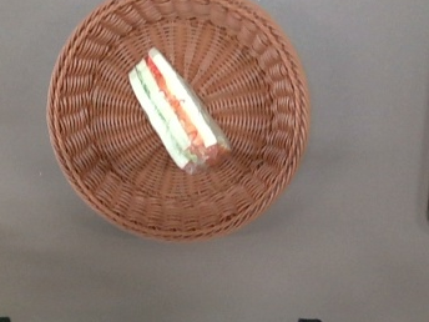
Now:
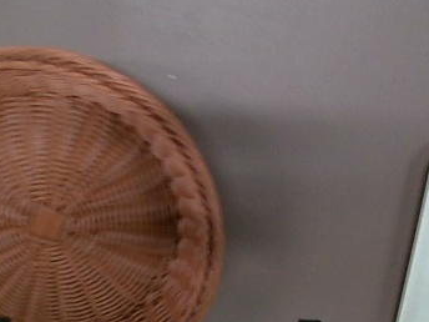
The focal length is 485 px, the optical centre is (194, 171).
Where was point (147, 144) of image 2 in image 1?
[247, 47]
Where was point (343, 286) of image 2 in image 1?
[393, 144]
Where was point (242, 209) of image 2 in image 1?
[315, 92]
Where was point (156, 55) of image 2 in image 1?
out of view
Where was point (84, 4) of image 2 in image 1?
out of view
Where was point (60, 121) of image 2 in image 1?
[183, 38]
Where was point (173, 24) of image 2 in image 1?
out of view
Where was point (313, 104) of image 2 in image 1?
[360, 8]
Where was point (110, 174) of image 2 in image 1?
[220, 72]
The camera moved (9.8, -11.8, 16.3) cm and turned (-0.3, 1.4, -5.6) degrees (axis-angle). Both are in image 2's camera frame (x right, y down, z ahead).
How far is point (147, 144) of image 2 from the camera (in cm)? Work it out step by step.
In image 1: (247, 47)
Lens distortion: small
With the camera's turn undone = (247, 47) rotated by (0.3, -1.4, 5.6) degrees = (247, 50)
Parallax in x = 247 - 147 = 100 px
Pixels from centre = 247 - 194 = 53 px
Depth = (focal length · move right - pixels from centre · move ahead) / parallax = (485 · 9.8 - 53 · 16.3) / 100 = (4753 - 863.9) / 100 = 3889.1 / 100 = 38.9 cm
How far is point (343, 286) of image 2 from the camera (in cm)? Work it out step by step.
In image 1: (393, 144)
Lens distortion: small
With the camera's turn undone = (393, 144) rotated by (0.3, -1.4, 5.6) degrees = (381, 161)
Parallax in y = 161 - 286 = -125 px
Pixels from centre = 161 - 171 = -10 px
Depth = (focal length · move down - pixels from centre · move ahead) / parallax = (485 · (-11.8) - (-10) · 16.3) / (-125) = (-5723 - (-163)) / (-125) = -5560 / (-125) = 44.5 cm
